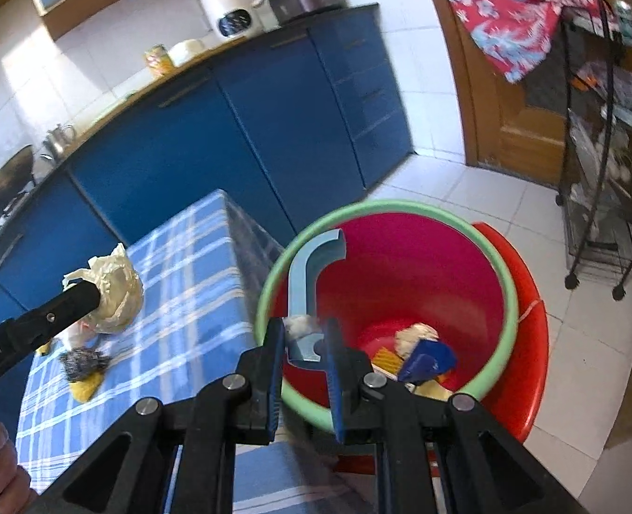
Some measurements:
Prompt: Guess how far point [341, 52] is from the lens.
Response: 33.8 in from the camera.

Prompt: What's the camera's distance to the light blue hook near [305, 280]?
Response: Maybe 5.4 in.

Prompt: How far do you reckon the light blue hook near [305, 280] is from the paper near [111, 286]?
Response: Estimated: 4.7 in.

